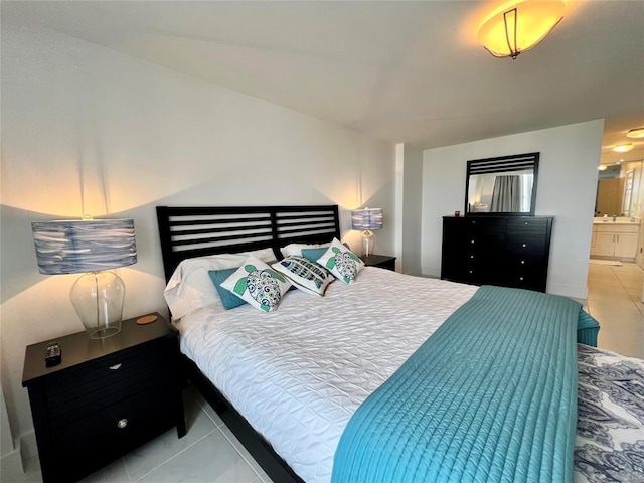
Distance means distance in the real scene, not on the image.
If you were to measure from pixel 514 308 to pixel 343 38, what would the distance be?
208 cm

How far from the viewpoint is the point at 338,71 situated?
205cm

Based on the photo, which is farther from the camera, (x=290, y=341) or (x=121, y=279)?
(x=121, y=279)

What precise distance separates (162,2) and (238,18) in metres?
0.38

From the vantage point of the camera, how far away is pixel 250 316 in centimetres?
173

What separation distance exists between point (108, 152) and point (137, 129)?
261 millimetres

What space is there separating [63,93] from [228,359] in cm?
188

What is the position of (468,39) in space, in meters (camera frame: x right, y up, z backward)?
(0.96, 1.32, -1.70)

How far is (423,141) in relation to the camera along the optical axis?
427cm

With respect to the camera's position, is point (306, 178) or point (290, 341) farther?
point (306, 178)

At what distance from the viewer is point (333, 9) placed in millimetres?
1422

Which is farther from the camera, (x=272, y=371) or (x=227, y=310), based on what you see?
(x=227, y=310)

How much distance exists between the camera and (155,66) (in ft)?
6.31

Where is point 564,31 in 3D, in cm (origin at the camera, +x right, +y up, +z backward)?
(153, 133, -164)

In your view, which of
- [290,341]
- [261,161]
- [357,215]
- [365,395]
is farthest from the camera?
[357,215]

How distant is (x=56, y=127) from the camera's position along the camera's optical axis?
61.6 inches

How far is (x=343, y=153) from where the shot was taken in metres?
3.48

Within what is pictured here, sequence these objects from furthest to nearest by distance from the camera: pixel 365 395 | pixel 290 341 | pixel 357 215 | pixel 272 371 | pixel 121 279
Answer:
pixel 357 215
pixel 121 279
pixel 290 341
pixel 272 371
pixel 365 395

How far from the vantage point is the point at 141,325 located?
1663 millimetres

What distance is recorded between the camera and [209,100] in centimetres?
221

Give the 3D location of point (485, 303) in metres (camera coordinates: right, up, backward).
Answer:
(1.14, -0.43, -1.81)

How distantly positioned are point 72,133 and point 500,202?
5.18 m

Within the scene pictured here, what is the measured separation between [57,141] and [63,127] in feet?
0.32
